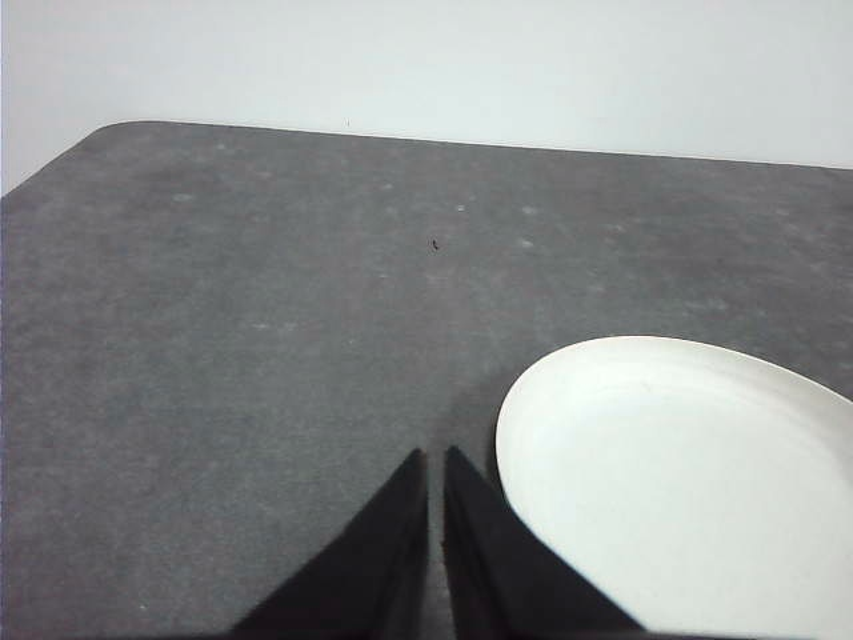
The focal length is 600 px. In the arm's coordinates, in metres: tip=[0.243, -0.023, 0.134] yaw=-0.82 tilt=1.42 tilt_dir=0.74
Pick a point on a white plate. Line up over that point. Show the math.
White plate: at (683, 467)
Spot straight below the gripper: below the image
Offset right in the image: about 0.127 m
Offset up in the image: about 0.133 m
Image right, in the arm's axes = (cos(yaw), sin(yaw)) = (cos(-0.82), sin(-0.82)) = (0.682, -0.731)
Image up, in the arm's axes = (-sin(yaw), cos(yaw)) = (0.731, 0.682)
Move = offset right * image right + offset up * image up = 0.127 * (0.682, -0.731) + 0.133 * (0.731, 0.682) = (0.184, -0.002) m
Goal = tip + move = (0.243, -0.023) + (0.184, -0.002) = (0.427, -0.025) m
Length of the move = sqrt(0.184^2 + (-0.002)^2) = 0.184 m
Already lined up (within 0.02 m)? 0.184 >= 0.02, so no
